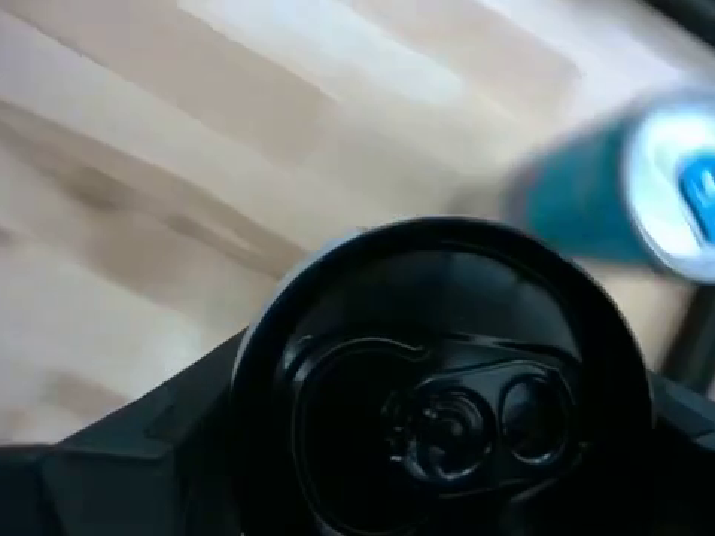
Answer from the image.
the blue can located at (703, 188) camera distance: 125 mm
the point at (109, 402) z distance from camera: 229 mm
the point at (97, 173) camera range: 230 mm
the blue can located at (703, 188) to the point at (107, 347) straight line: 241 mm
